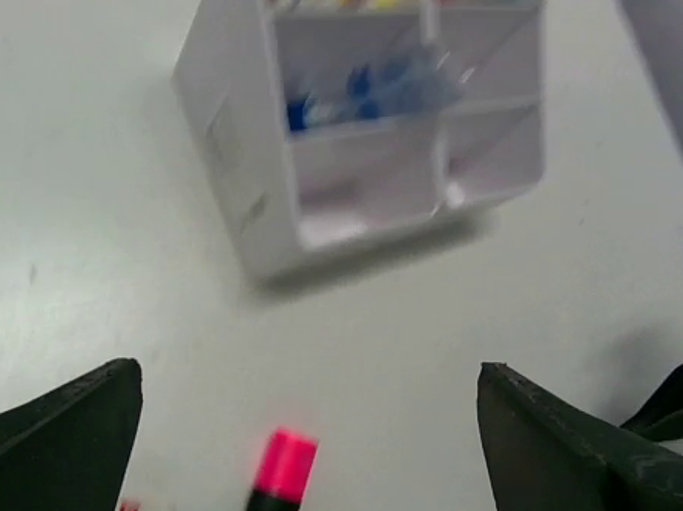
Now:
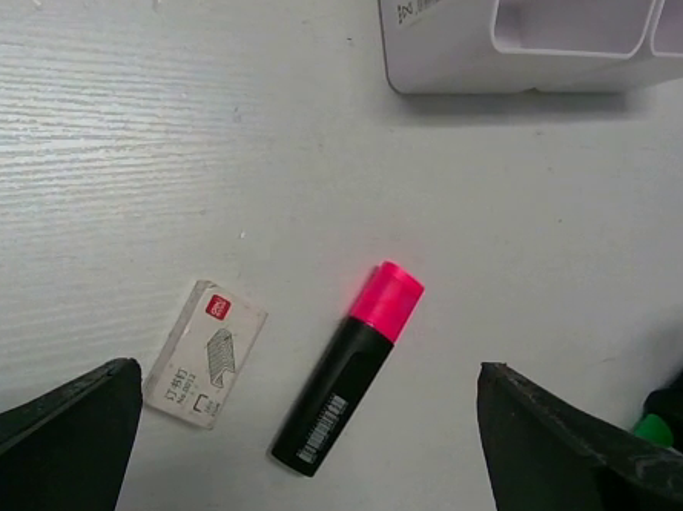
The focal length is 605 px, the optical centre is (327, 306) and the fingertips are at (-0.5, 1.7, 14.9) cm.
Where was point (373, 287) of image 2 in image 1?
[271, 455]
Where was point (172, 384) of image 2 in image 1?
out of view
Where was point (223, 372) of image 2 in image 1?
out of view
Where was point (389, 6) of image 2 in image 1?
[232, 216]
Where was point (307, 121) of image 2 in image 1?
[183, 329]
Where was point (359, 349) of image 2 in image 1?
out of view
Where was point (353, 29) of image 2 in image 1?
[208, 241]
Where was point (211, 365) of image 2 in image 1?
out of view
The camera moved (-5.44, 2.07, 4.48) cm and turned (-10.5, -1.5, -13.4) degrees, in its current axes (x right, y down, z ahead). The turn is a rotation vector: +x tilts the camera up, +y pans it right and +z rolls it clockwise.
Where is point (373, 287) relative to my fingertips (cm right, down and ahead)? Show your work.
Same point in image 1: (271, 455)
Lens distortion: small
With the camera's turn undone = (271, 455) rotated by (10.5, 1.5, 13.4) degrees = (269, 327)
Shift in x = 269 - 373 = -104 px
Pixels from centre = 269 - 327 = -58 px
Depth = (focal length × move right - pixels from centre × move ahead) / shift = (605 × (-5.44) - (-58) × 4.48) / (-104) = (-3291.2 - (-259.84)) / (-104) = -3031.36 / (-104) = 29.1 cm
Right of the camera = (x - centre x) × depth / focal length = (373 - 327) × 29.1 / 605 = 2.2 cm
Down from the camera = (y - centre y) × depth / focal length = (287 - 306) × 29.1 / 605 = -0.9 cm
Offset = (right, down, depth) - fingertips = (2.2, -0.9, 29.1) - (-0.5, 1.7, 14.9) = (2.7, -2.6, 14.2) cm
Between the fingers? no
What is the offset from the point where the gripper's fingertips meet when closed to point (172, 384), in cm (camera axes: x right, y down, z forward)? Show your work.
Same point in image 1: out of view, so can't triangulate
Depth ≈ 23.7 cm
Right of the camera = (x - centre x) × depth / focal length = (172 - 327) × 23.7 / 605 = -6.1 cm
Down from the camera = (y - centre y) × depth / focal length = (384 - 306) × 23.7 / 605 = 3.1 cm
Offset = (right, down, depth) - fingertips = (-6.1, 3.1, 23.7) - (-0.5, 1.7, 14.9) = (-5.6, 1.4, 8.8) cm
Between the fingers? no
